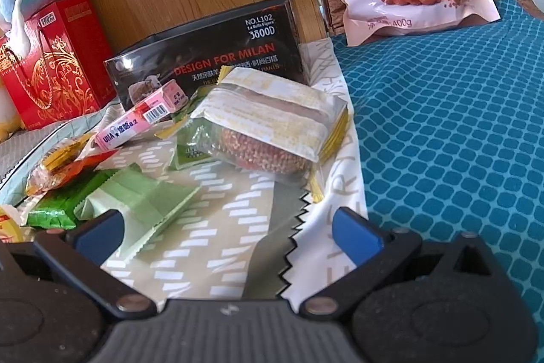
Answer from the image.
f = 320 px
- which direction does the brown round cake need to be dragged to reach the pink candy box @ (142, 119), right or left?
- left
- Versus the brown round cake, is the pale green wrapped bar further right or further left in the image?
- left
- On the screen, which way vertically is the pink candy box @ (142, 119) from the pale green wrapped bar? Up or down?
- up
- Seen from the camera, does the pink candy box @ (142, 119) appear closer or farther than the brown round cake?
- farther
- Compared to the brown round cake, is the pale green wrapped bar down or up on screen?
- down
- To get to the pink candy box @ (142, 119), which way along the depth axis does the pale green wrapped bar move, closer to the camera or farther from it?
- farther
